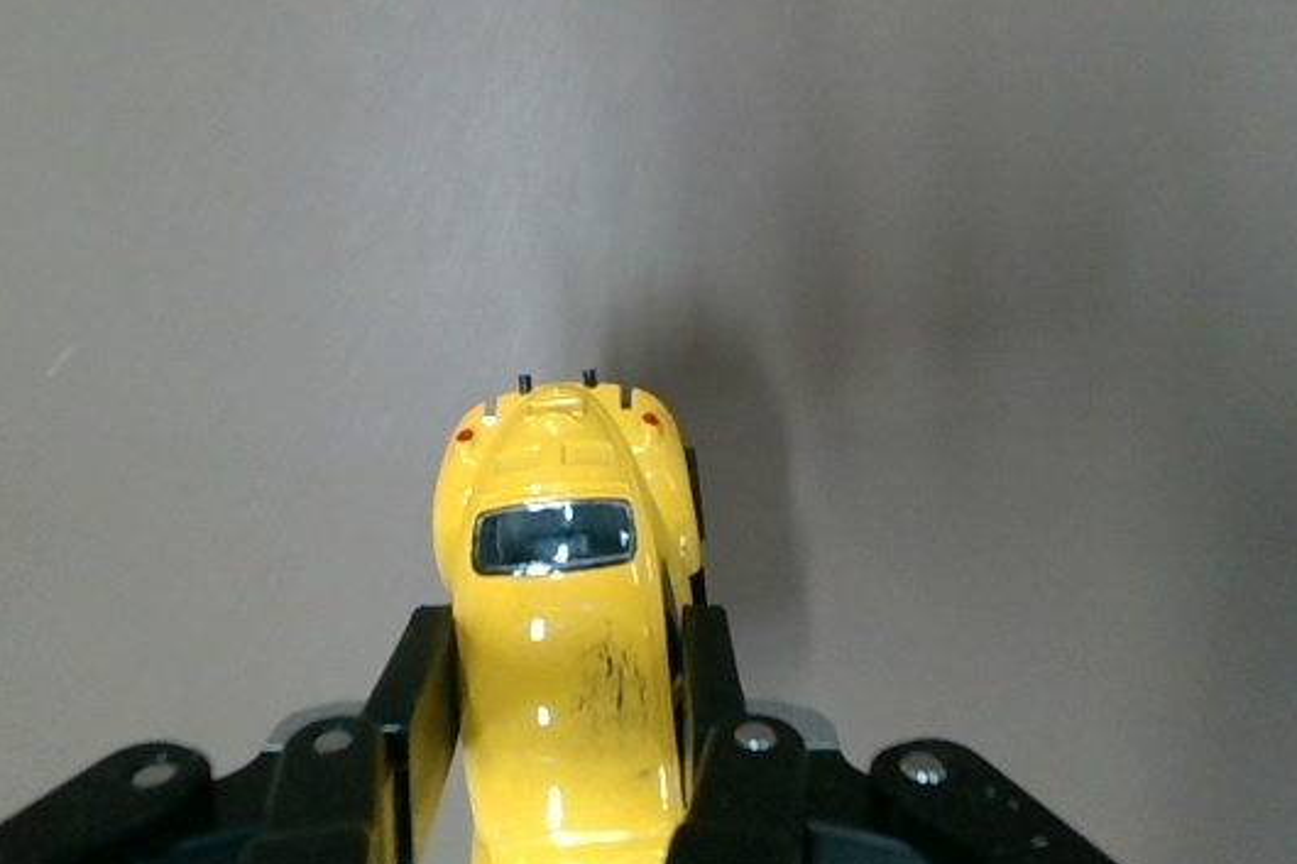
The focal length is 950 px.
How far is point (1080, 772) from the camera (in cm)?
25.6
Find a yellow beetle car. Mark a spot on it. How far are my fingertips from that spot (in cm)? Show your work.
Where the fingertips would meet: pixel (567, 658), depth ~ 16.4 cm
Yellow beetle car: pixel (566, 520), depth ~ 14.3 cm
Ahead = object depth - fingertip depth = 14.3 - 16.4 = -2.1 cm
Right of the fingertips ~ 0.1 cm
Down from the fingertips ~ -2.9 cm
Straight-line distance = sqrt(ahead**2 + right**2 + down**2) = sqrt((-2.1)**2 + 0.1**2 + (-2.9)**2) = 3.6 cm
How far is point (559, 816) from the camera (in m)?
0.13
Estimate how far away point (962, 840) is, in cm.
9.6
